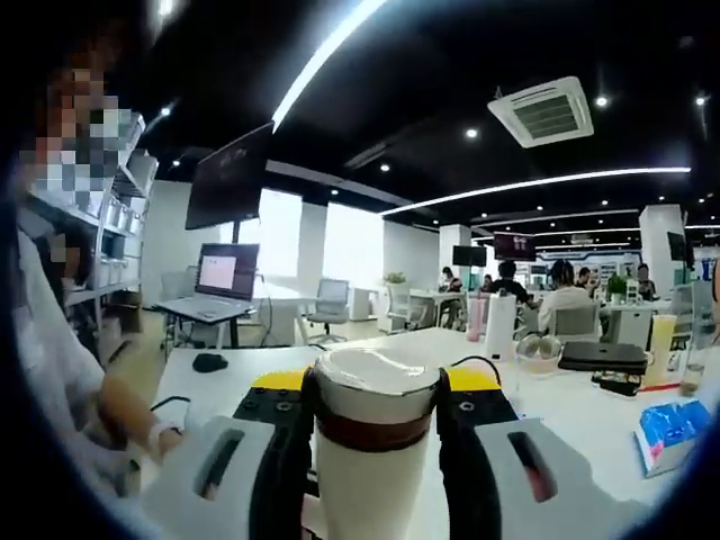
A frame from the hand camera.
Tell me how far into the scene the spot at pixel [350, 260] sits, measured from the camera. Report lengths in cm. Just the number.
518.9
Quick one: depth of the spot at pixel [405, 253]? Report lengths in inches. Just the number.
222.3
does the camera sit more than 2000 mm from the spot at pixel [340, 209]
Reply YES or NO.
YES.
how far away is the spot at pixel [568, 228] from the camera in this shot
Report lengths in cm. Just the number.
430.8
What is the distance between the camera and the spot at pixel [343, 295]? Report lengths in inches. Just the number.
125.6
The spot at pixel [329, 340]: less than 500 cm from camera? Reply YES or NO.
YES.
